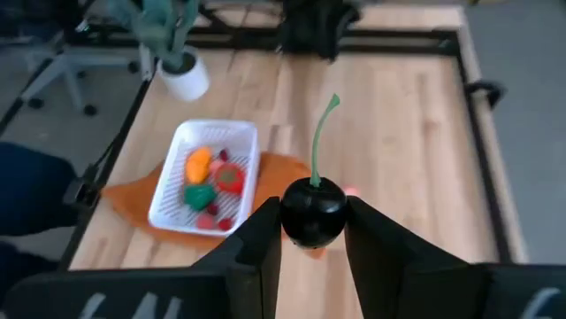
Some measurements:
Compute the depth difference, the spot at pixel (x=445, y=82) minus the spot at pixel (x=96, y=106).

-1141 millimetres

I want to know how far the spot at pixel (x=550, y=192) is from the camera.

1395 millimetres

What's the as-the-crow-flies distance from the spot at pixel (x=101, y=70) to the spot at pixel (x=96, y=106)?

322 millimetres

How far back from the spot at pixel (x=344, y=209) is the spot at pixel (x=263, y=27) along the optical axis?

664 millimetres

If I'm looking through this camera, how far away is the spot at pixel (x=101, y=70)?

1941 millimetres

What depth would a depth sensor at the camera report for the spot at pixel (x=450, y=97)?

631 millimetres

